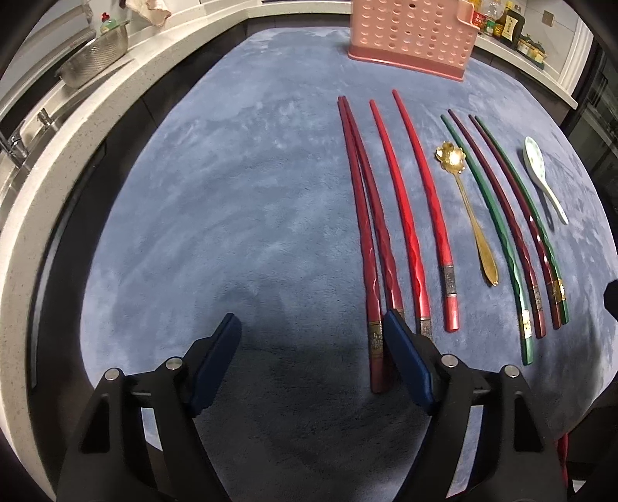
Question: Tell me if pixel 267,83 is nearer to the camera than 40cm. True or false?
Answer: True

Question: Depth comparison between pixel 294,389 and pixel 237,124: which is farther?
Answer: Pixel 237,124

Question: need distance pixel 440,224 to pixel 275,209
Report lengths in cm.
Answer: 10.8cm

